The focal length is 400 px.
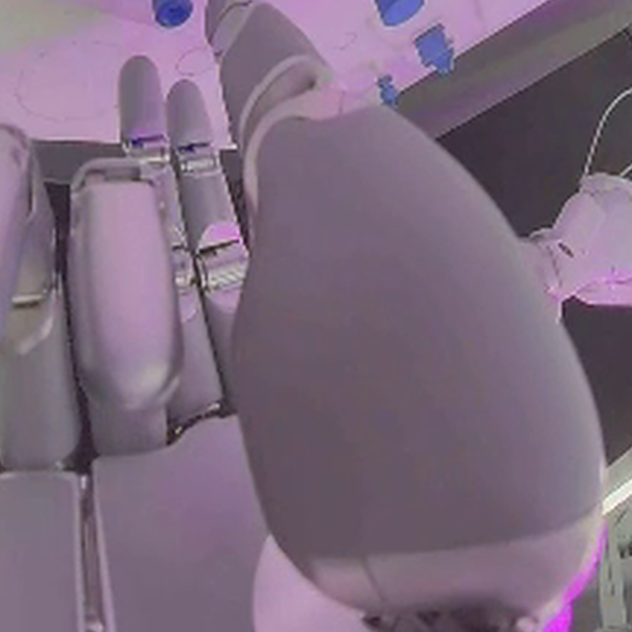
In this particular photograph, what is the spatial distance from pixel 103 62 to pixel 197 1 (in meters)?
0.054

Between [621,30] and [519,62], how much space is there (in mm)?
349

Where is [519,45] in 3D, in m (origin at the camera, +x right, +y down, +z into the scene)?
(0.241, -0.234, 0.373)

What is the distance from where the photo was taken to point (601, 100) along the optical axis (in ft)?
1.928

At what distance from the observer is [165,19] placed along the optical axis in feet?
0.358

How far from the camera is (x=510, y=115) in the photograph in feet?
2.217

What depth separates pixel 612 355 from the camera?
89.4 cm

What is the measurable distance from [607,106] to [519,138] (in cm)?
18.4

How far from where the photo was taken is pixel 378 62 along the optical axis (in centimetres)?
26.9

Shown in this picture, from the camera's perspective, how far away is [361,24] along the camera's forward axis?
210mm

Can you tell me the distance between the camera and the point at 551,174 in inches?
26.24

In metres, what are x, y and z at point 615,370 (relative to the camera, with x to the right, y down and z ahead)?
(0.781, 0.164, 0.898)

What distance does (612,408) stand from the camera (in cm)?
92.1

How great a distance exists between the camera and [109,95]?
0.592 ft

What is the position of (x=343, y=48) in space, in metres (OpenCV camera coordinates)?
(0.019, -0.138, 0.231)
